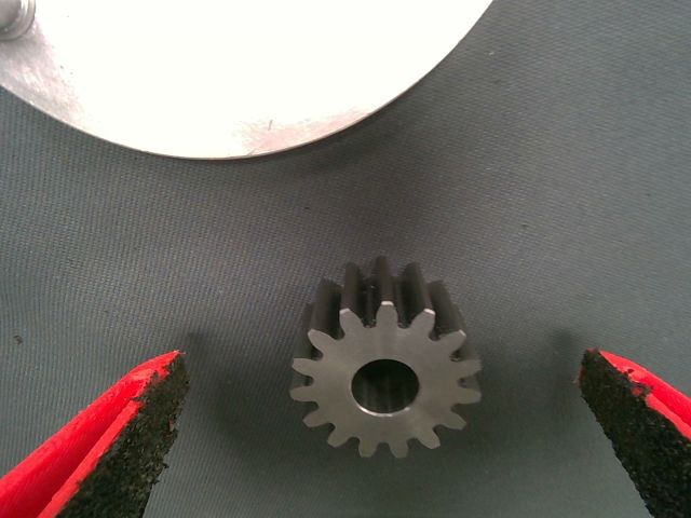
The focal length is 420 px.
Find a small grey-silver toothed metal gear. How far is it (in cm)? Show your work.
Position in the image: (378, 389)
Opposite edges: (296, 354), (478, 360)
Apparent size = √((478 - 296)² + (360 - 354)²) = 182 px
Real size ≈ 3.9 cm
Distance = focal length × real size / apparent size = 420 × 3.9 / 182 = 9.0 cm
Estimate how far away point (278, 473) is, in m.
0.13
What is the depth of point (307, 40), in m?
0.08
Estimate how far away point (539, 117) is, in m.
0.09
